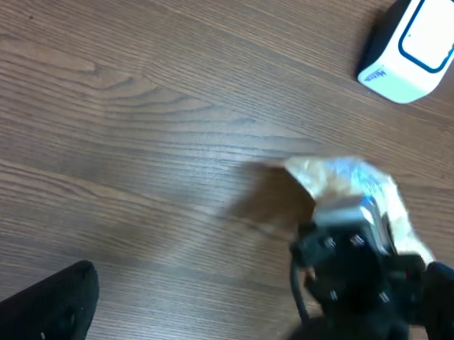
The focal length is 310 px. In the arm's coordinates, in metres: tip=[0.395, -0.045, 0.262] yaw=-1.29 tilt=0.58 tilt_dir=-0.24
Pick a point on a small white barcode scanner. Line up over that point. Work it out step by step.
Small white barcode scanner: pixel (423, 29)
Spot straight below the gripper: (182, 207)
Gap right in the picture ~ 0.269 m
Gap up in the picture ~ 0.214 m
Picture right, in the arm's axes = (cos(yaw), sin(yaw)) = (cos(-1.29), sin(-1.29)) = (0.277, -0.961)
Picture up, in the arm's axes = (-sin(yaw), cos(yaw)) = (0.961, 0.277)
Move = gap right * picture right + gap up * picture up = 0.269 * (0.277, -0.961) + 0.214 * (0.961, 0.277) = (0.280, -0.199) m
Goal = tip + move = (0.395, -0.045) + (0.280, -0.199) = (0.675, -0.244) m
Length of the move = sqrt(0.280**2 + (-0.199)**2) = 0.344 m
Lined up to begin with (within 0.02 m)? 0.344 >= 0.02, so no
